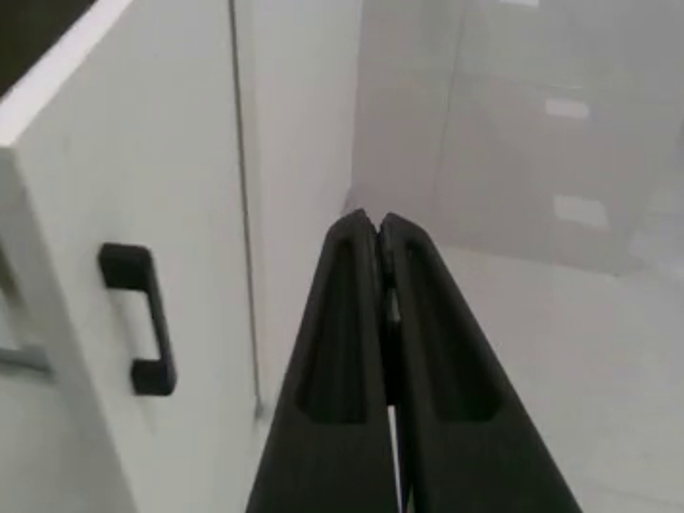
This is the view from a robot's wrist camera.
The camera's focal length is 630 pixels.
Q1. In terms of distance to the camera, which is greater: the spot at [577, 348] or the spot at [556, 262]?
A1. The spot at [556, 262].

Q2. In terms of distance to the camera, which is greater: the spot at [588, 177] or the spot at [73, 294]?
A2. The spot at [588, 177].

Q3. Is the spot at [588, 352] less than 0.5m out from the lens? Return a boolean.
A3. False

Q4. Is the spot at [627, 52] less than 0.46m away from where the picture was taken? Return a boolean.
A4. False

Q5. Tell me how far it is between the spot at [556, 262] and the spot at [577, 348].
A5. About 0.276m.

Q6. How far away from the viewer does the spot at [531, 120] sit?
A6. About 1.162m.

